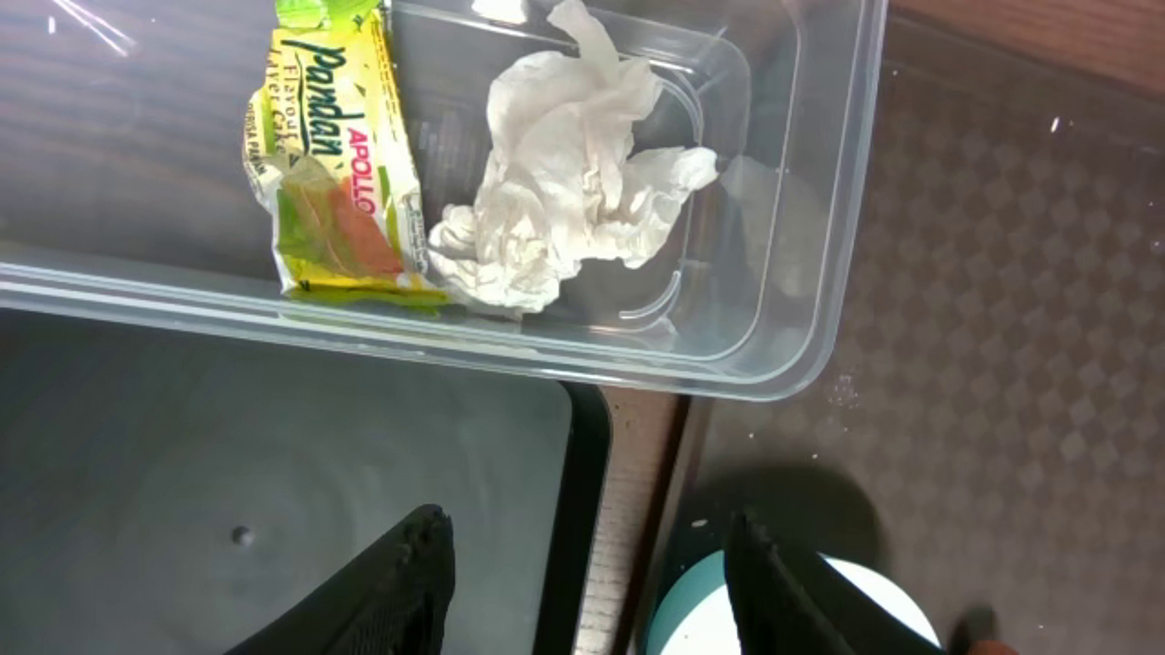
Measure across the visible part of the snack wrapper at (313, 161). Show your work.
Physical span ≈ 5.6 cm
Edges: (248, 175), (407, 143)
Span in the image = √((407 - 248)² + (175 - 143)²) = 162 px
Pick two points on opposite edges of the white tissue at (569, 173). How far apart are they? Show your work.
Physical span ≈ 10.2 cm
Edges: (468, 297), (652, 74)
Span in the image = √((652 - 468)² + (297 - 74)²) = 289 px
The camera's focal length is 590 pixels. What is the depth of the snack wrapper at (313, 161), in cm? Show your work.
Depth = focal length × physical span / span in the image = 590 × 5.6 / 162 = 20.4 cm
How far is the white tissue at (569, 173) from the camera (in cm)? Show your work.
Depth = focal length × physical span / span in the image = 590 × 10.2 / 289 = 20.8 cm
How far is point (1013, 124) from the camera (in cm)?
27.0
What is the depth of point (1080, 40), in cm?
27.5
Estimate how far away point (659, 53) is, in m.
0.24
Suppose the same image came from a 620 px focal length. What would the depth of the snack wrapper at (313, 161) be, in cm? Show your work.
Depth = focal length × physical span / span in the image = 620 × 5.6 / 162 = 21.4 cm
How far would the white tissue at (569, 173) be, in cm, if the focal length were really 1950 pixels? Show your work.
Depth = focal length × physical span / span in the image = 1950 × 10.2 / 289 = 68.8 cm
